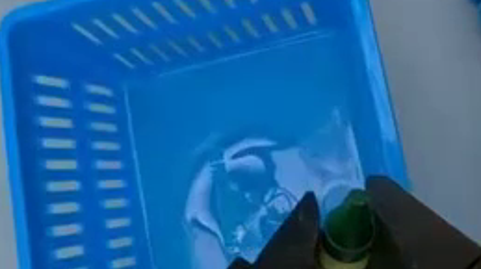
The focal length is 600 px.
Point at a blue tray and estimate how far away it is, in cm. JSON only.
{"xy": [194, 80], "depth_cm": 22.7}
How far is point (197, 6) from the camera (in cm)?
19.0
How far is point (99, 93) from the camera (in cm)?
21.9
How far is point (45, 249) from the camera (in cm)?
17.8
